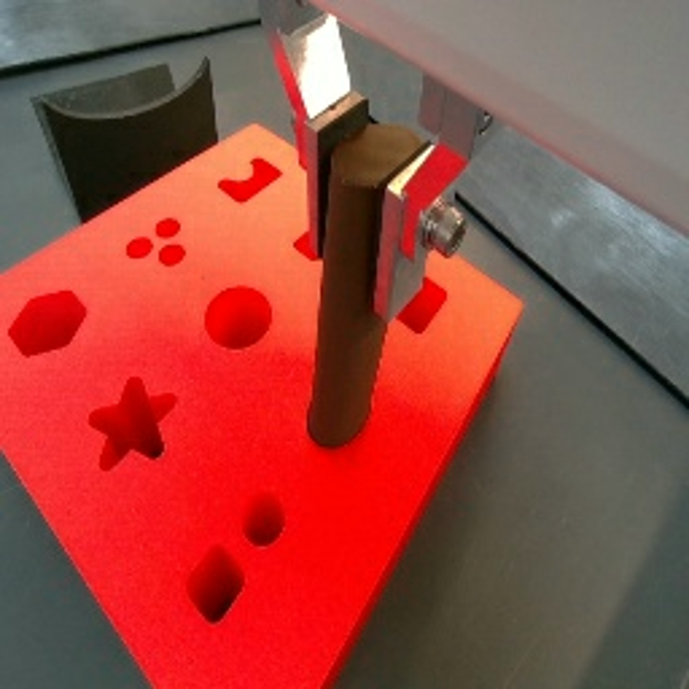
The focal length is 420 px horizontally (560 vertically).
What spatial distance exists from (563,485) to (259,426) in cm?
17.9

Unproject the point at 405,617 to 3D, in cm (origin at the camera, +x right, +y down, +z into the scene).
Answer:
(3.3, 9.7, 20.1)

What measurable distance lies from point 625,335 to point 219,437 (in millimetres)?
286

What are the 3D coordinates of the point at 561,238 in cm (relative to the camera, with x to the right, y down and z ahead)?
(17.8, -6.5, 33.2)

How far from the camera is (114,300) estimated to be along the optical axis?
224 millimetres

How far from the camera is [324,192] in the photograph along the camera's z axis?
135 millimetres

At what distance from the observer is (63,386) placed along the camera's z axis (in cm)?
19.4

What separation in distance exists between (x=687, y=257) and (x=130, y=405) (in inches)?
14.18

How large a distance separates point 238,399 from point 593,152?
16.5cm

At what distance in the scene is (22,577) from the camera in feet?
0.65

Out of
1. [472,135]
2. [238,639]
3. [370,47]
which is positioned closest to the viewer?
[472,135]

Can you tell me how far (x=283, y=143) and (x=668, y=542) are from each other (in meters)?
0.31

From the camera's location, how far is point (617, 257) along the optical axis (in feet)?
1.02

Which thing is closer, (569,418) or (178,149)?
(569,418)

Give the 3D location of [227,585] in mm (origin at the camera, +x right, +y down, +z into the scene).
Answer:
(-46, 75, 177)

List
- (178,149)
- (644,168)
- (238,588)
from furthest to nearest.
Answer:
(178,149)
(238,588)
(644,168)

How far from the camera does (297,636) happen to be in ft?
0.49

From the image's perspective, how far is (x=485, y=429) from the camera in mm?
260

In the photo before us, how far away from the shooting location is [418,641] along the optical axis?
19.6 centimetres

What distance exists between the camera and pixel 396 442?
19.4 cm

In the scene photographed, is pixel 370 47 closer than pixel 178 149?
No

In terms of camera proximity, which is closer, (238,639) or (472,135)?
(472,135)

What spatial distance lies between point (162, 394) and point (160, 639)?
3.20 inches
